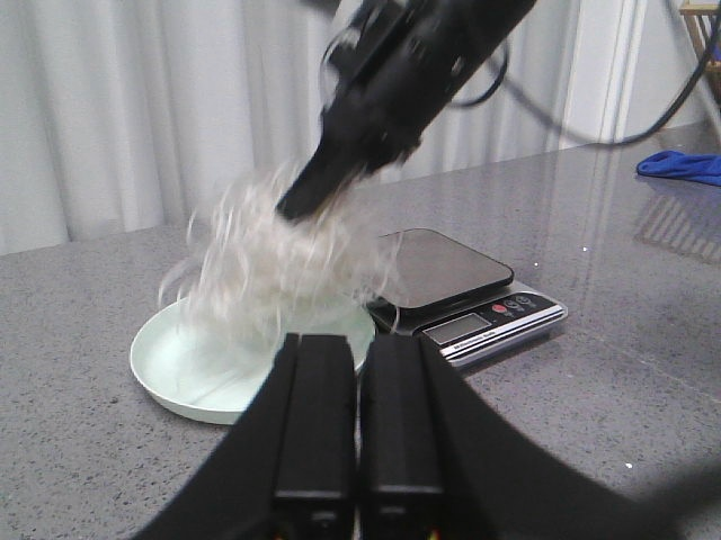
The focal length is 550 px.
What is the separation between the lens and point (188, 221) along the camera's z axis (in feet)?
2.43

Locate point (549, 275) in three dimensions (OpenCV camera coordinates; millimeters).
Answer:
(194, 31, 573)

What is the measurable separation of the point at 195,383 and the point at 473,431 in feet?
1.18

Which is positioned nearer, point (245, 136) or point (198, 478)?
point (198, 478)

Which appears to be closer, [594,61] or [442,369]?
[442,369]

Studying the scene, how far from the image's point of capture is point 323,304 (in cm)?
38.3

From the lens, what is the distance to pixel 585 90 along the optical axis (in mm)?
1119

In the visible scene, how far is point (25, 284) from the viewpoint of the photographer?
0.57 meters

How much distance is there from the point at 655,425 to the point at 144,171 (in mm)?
610

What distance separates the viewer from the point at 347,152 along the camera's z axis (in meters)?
0.32

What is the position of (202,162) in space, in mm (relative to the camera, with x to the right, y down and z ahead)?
(-217, -112, 754)

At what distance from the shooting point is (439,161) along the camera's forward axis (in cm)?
97.5

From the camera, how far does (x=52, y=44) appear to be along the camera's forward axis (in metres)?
0.62

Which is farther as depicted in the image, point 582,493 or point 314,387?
point 314,387

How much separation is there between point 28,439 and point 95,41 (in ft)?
1.50

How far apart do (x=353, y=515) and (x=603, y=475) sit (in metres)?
0.30

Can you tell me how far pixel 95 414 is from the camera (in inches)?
14.93
